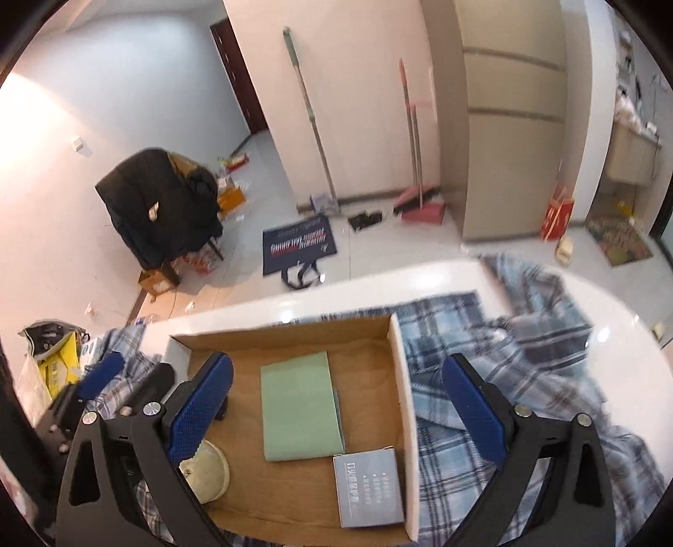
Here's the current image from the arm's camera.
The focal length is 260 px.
Find the distance between the spot at pixel 493,374 and the camera.

17.2 centimeters

Estimate the distance that separates the spot at pixel 330,166 and the spot at pixel 518,391.

147.8 centimeters

Please determine whether the spot at pixel 259,438 is closer to the camera than the spot at pixel 331,150.

yes

How far is the spot at pixel 236,350 from me, looking through this camera?

25.5 centimeters

What distance is the spot at pixel 330,166 from the camera at?

141.0 centimeters

How far does the spot at pixel 268,372 lie from the point of view of this shot?

23.4 centimeters

From this vantage point, how far off is the spot at pixel 518,391?

15.0 centimeters

How far is the spot at pixel 259,438 away from the spot at pixel 236,350?

9.7 centimeters

